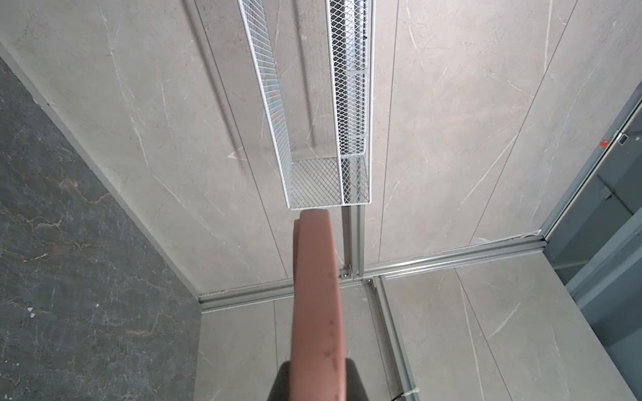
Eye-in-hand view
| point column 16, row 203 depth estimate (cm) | 36 |
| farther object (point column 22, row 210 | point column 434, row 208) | point column 434, row 208 |
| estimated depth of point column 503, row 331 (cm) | 81 |
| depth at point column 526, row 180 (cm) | 74 |
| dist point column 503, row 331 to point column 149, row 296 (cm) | 79 |
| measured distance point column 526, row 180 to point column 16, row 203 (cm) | 88 |
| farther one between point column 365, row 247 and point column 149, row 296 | point column 365, row 247 |
